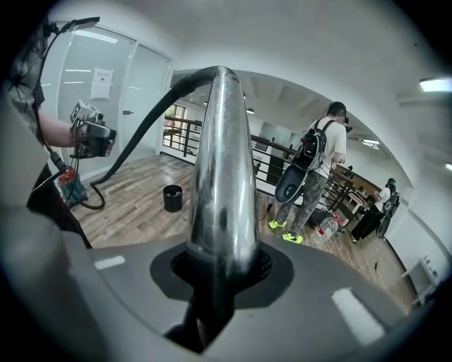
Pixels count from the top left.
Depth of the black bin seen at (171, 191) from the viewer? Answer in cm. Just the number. 120.7
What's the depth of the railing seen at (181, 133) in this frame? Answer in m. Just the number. 2.803
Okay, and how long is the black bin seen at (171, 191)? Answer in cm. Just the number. 32.6
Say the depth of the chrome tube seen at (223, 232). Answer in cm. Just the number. 6.2
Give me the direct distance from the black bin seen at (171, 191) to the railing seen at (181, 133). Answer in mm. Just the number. 2223
